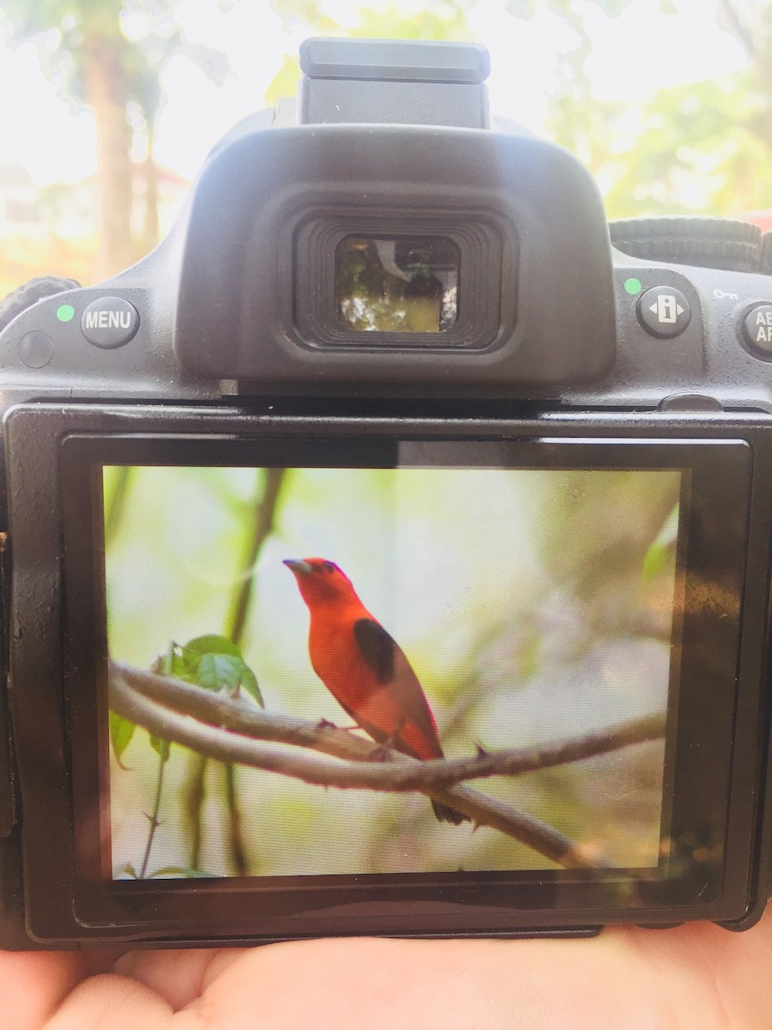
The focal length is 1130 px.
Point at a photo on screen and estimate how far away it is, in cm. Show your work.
Location: (448, 683)
Endpoints: (123, 666), (674, 654)
Size in the image = sqrt((674 - 123)**2 + (666 - 654)**2) = 551 px
Real size ~ 5.9 cm
Distance from the camera = focal length * real size / size in the image = 1130 * 5.9 / 551 = 12.1 cm
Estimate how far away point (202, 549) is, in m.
0.12
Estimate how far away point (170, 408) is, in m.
0.12
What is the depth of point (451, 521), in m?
0.12
